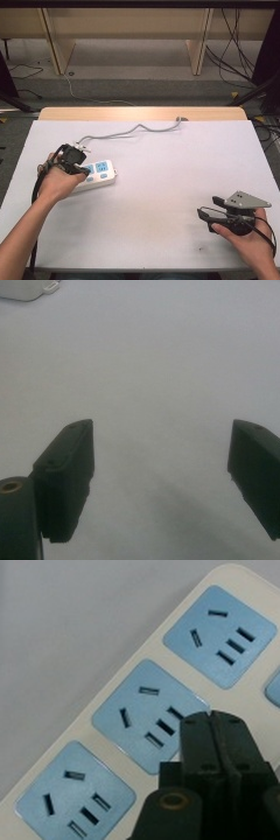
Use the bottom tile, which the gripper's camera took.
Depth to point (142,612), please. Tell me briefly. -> Around 7.3 inches.
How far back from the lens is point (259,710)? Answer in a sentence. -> Its depth is about 5.2 inches.
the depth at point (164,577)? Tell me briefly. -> Close to 7.5 inches.
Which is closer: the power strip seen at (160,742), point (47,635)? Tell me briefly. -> The power strip seen at (160,742), I think.
